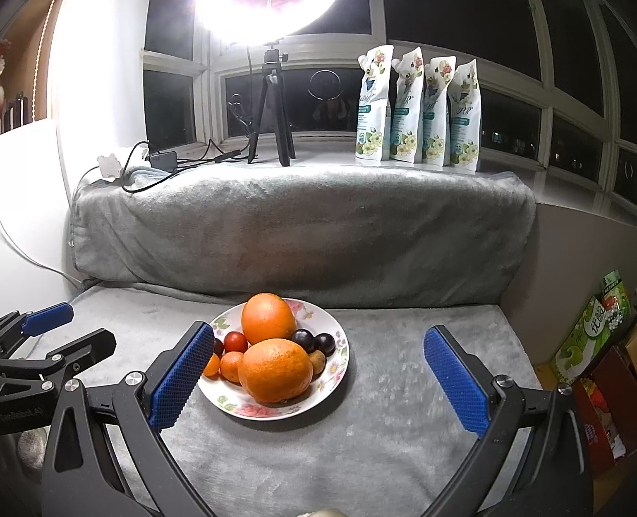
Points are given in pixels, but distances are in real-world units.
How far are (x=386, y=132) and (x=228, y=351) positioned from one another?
1.405 ft

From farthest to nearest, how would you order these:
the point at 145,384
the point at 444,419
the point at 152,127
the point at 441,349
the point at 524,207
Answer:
the point at 152,127
the point at 524,207
the point at 444,419
the point at 441,349
the point at 145,384

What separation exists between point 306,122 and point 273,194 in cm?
85.2

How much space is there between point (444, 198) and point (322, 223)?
0.158 meters

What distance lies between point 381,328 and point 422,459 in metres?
0.189

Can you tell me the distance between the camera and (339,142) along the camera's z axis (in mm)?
948

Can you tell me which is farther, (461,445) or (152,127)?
(152,127)

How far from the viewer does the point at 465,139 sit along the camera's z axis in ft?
1.277

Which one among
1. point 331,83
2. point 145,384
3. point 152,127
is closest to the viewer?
point 145,384

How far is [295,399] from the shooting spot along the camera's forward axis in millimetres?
227

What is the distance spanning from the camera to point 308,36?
0.720 meters

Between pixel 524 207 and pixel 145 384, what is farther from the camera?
pixel 524 207

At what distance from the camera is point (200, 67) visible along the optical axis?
747 millimetres

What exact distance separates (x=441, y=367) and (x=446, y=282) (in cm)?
27.7

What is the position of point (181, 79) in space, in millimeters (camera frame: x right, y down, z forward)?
(-553, -722, 726)

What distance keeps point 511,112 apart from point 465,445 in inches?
52.21

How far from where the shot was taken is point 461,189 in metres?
0.276

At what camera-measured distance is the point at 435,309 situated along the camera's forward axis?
0.353m

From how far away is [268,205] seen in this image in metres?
0.298

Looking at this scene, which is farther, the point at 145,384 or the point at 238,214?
the point at 238,214

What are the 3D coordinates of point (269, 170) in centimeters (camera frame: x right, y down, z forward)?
(-6.3, -11.3, 30.9)

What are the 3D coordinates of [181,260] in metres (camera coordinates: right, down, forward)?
(-0.209, 0.004, 0.348)

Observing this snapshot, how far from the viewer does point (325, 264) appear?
0.335 metres
